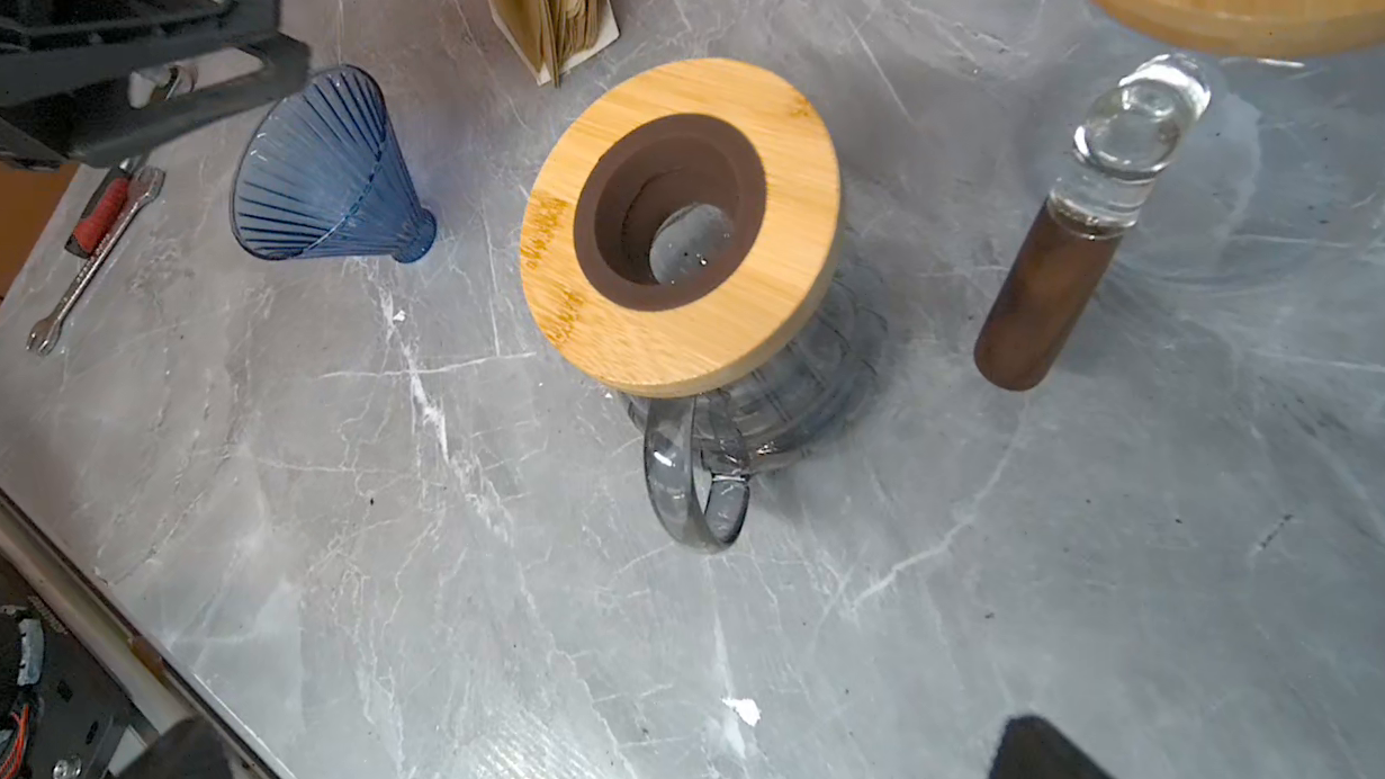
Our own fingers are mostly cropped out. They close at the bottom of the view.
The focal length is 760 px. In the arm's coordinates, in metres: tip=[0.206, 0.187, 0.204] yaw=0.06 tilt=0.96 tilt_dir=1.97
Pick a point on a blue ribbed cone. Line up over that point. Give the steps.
Blue ribbed cone: pixel (296, 191)
Spot straight below the gripper: (858, 705)
Gap right in the picture ≈ -0.236 m
Gap up in the picture ≈ 0.222 m
Picture right, in the arm's axes = (cos(yaw), sin(yaw)) = (cos(0.06), sin(0.06)) = (0.998, 0.060)
Picture up, in the arm's axes = (-sin(yaw), cos(yaw)) = (-0.060, 0.998)
Move = gap right × picture right + gap up × picture up = -0.236 × (0.998, 0.060) + 0.222 × (-0.060, 0.998) = (-0.249, 0.207) m
New position = tip + move = (0.206, 0.187) + (-0.249, 0.207) = (-0.043, 0.394) m
Distance to move = √((-0.249)² + 0.207²) = 0.324 m
Lined up to begin with (within 0.02 m)? 0.324 ≥ 0.02, so no
